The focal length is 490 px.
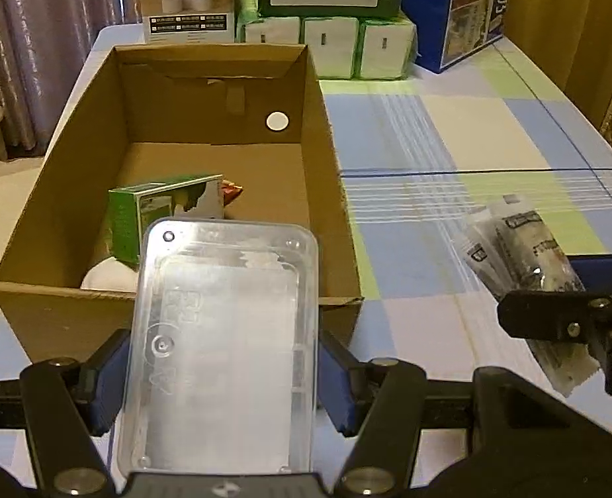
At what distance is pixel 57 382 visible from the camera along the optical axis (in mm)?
88

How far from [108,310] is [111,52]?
1.088ft

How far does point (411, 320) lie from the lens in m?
0.425

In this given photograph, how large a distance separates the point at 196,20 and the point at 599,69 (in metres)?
1.036

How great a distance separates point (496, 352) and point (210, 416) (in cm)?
34.2

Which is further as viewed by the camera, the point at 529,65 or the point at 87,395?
the point at 529,65

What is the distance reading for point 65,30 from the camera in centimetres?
151.1

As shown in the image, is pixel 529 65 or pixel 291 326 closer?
pixel 291 326

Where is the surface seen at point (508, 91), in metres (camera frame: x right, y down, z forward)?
(0.341, -0.250, 0.736)

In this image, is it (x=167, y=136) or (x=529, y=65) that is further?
(x=529, y=65)

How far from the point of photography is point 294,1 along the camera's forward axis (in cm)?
61.0

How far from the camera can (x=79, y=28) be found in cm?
150.8

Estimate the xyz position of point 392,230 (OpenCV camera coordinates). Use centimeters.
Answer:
(8.9, -1.8, 50.3)

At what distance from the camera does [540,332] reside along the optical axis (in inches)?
7.03

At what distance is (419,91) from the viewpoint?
703 mm

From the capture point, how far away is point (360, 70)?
0.700 m

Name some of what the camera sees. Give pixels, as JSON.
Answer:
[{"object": "cardboard box", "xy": [172, 169]}, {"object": "clear plastic case", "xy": [221, 329]}]

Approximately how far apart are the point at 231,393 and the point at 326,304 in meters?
0.137
